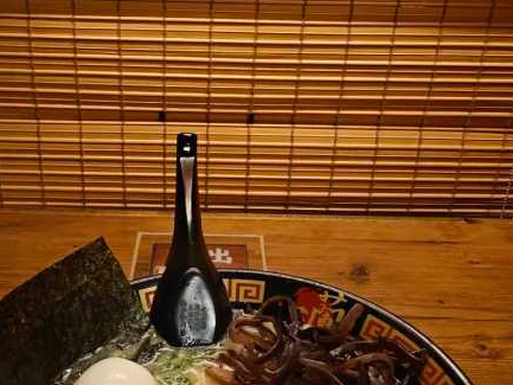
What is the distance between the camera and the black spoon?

about 17.9 inches

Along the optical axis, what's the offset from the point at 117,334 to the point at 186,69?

about 5.5 inches

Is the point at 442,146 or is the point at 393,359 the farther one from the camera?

the point at 442,146

